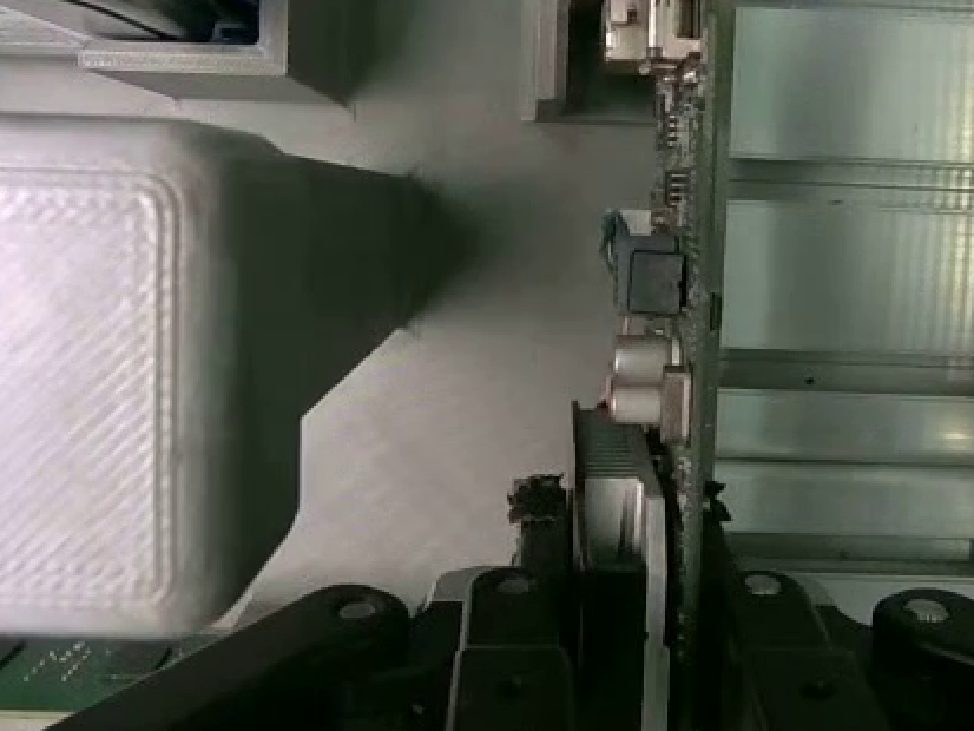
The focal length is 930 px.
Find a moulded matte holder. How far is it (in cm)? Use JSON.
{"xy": [79, 324], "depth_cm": 4.7}
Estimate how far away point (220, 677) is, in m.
0.087
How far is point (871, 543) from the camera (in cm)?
19.8
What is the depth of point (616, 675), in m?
0.115
